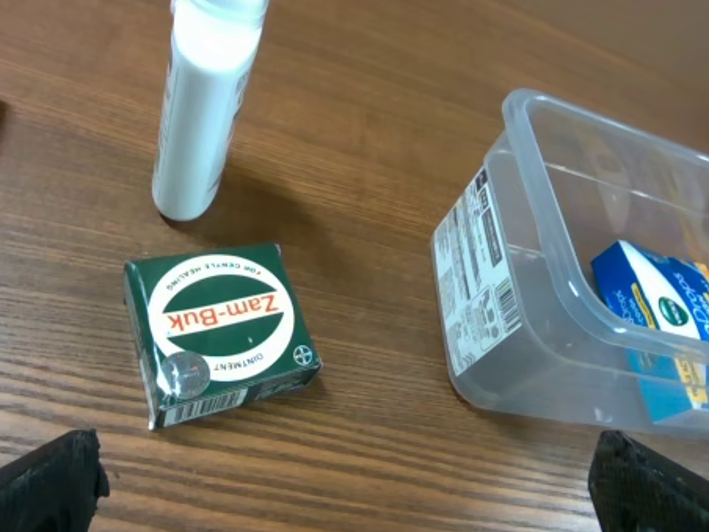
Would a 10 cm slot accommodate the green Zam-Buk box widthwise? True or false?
true
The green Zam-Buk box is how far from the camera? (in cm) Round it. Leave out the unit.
19
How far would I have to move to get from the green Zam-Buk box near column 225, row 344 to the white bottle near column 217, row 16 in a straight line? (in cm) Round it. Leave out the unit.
12
